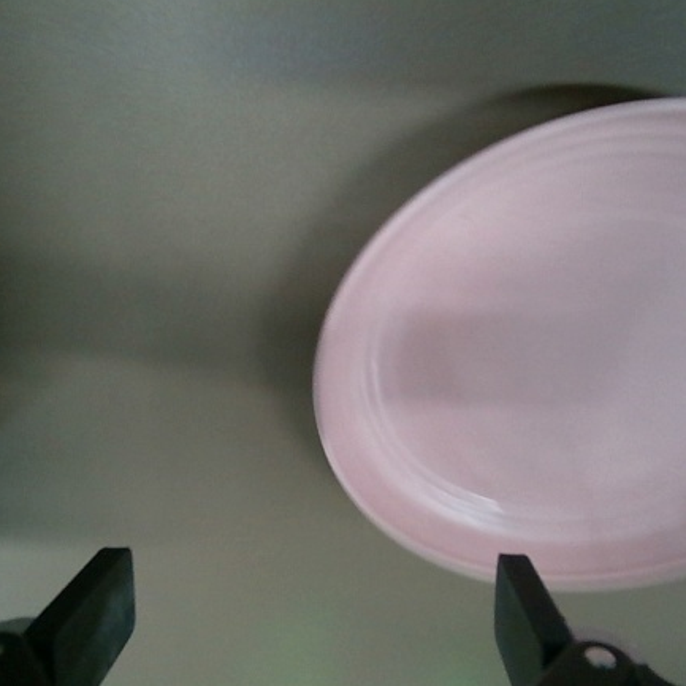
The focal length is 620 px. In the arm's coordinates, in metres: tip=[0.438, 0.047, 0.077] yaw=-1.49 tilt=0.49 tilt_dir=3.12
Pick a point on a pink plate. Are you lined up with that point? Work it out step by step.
Pink plate: at (588, 363)
Where the gripper would land: (336, 410)
Offset right in the picture ≈ 0.092 m
Offset up in the picture ≈ 0.015 m
Picture right, in the arm's axes = (cos(yaw), sin(yaw)) = (cos(-1.49), sin(-1.49)) = (0.081, -0.997)
Picture up, in the arm's axes = (-sin(yaw), cos(yaw)) = (0.997, 0.081)
Move = offset right × picture right + offset up × picture up = 0.092 × (0.081, -0.997) + 0.015 × (0.997, 0.081) = (0.022, -0.091) m
Goal = tip + move = (0.438, 0.047) + (0.022, -0.091) = (0.460, -0.044) m
Length of the move = √(0.022² + (-0.091)²) = 0.094 m
Lined up (within 0.02 m)? 0.094 ≥ 0.02, so no
